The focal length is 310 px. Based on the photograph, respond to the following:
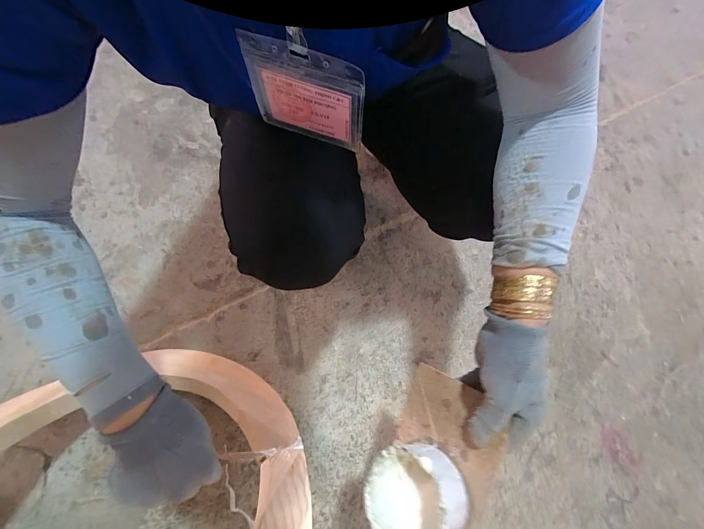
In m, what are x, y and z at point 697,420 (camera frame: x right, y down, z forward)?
(0.610, 0.275, 0.541)

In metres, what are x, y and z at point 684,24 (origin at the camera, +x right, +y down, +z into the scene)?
(1.038, -0.747, 0.954)

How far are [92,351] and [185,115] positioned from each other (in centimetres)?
73.0

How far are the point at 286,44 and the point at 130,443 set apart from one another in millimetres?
342

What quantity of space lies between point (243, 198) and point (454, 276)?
1.448ft

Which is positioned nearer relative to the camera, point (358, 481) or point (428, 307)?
point (358, 481)

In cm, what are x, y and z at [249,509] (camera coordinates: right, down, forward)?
(-15.8, 37.8, 47.2)

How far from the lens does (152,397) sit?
0.892 ft

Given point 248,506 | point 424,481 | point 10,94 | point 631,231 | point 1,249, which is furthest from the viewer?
point 631,231

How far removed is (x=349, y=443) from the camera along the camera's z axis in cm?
51.1

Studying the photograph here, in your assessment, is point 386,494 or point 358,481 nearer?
point 386,494

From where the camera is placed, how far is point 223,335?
56.1 centimetres

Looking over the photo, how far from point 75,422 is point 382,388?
1.676 ft

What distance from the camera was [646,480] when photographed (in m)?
0.507

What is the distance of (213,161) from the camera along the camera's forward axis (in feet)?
2.358

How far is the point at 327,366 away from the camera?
1.809 ft

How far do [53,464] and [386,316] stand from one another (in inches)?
23.32

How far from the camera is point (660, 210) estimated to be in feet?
2.289

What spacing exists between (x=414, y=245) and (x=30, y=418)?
0.653 meters

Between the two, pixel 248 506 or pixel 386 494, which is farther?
pixel 248 506

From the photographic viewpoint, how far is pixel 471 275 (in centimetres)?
62.3

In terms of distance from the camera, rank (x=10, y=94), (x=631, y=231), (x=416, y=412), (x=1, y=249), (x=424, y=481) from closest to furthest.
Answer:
1. (x=10, y=94)
2. (x=1, y=249)
3. (x=424, y=481)
4. (x=416, y=412)
5. (x=631, y=231)

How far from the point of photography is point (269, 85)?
0.832 feet
